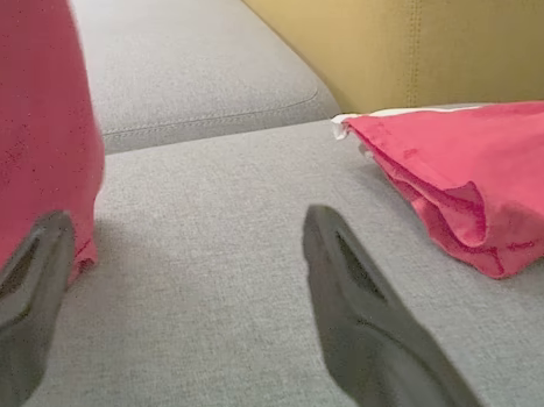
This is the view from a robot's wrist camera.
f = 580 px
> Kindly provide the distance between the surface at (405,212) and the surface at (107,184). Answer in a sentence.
The estimated distance from the surface at (107,184) to the surface at (405,212) is 20.0 cm.
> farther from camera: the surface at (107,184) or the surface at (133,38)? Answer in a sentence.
Between the surface at (107,184) and the surface at (133,38), the greater distance from the camera belongs to the surface at (133,38).
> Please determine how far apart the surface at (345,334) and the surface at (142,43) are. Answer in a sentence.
A string stretched from the surface at (345,334) to the surface at (142,43) would measure 79.1 cm.
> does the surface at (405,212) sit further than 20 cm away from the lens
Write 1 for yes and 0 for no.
1
